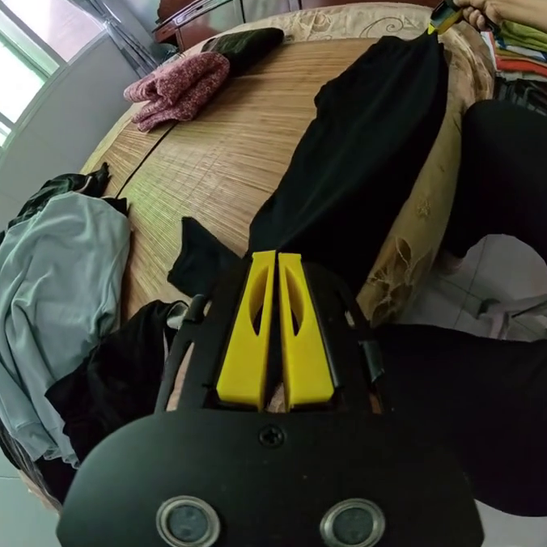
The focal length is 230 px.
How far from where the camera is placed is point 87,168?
3.391 ft

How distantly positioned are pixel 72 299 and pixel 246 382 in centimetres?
57.7

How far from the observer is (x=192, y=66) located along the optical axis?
505 mm

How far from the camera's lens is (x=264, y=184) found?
39.6 centimetres

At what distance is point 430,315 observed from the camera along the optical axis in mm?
704

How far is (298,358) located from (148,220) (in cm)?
57.7

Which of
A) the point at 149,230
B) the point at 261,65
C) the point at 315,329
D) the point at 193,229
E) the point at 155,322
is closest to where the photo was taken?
the point at 315,329

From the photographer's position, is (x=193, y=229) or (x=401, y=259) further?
(x=193, y=229)

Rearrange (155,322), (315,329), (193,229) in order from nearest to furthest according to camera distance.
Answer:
(315,329), (155,322), (193,229)

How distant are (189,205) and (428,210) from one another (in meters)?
0.45

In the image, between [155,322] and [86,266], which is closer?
[155,322]

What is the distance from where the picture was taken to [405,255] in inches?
11.20

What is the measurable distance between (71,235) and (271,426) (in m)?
0.69

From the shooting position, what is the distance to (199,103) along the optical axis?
600 millimetres

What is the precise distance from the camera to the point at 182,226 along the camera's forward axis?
17.16 inches

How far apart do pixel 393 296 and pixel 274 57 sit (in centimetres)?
89.3

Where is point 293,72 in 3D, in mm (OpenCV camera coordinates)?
(61, -589, 513)

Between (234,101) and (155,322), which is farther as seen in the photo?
(234,101)

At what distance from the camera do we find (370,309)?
279 millimetres

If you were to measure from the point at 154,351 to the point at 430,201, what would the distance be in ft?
1.61

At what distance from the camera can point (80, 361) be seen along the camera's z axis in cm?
38.0

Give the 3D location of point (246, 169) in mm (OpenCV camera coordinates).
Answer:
(-55, -209, 430)

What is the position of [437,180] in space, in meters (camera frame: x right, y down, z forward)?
(0.259, -0.142, 0.286)
